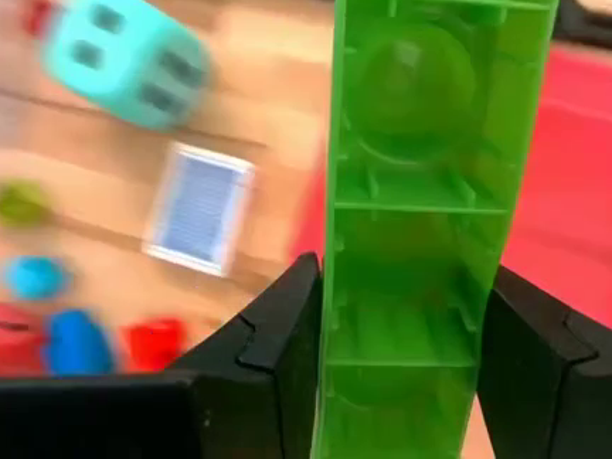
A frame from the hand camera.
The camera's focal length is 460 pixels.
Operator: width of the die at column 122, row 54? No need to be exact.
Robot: 8 cm
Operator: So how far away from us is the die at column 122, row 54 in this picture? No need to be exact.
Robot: 31 cm
